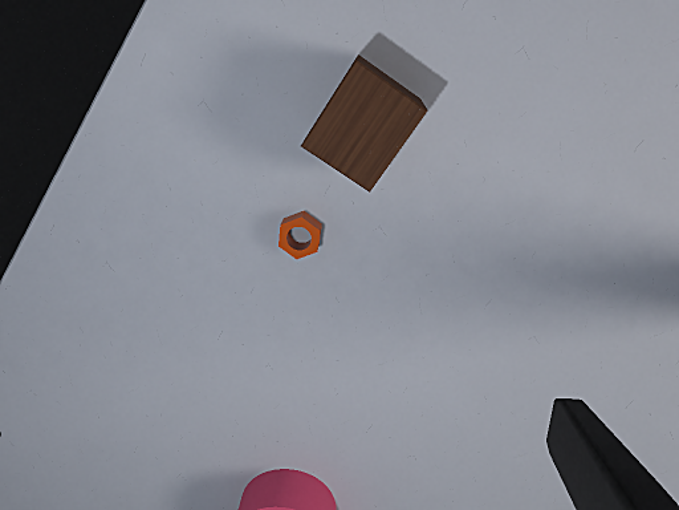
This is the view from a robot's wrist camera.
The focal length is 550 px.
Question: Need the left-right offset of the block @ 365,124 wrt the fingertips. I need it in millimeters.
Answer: right by 28 mm

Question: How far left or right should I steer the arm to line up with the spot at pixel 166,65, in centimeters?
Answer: left by 11.9 cm

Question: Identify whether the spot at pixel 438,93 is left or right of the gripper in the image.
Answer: right

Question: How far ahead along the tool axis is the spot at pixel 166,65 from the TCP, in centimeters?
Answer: 36.5 cm

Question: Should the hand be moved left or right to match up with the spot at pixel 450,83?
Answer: right

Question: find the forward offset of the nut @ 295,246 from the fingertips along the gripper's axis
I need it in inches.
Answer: 13.7 in

